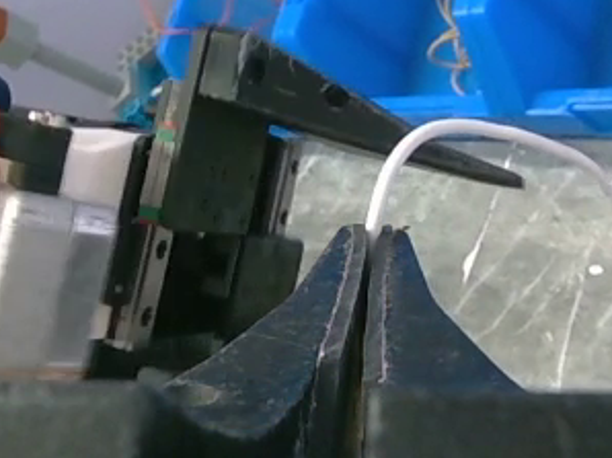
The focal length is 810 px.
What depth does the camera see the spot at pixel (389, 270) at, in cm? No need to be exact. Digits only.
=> 12
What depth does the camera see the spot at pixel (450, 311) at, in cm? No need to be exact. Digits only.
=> 51
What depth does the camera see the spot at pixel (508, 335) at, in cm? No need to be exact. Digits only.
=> 48
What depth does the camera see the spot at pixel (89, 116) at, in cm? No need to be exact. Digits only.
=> 90
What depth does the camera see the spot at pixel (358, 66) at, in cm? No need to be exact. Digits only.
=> 57
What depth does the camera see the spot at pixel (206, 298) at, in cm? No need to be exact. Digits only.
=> 28
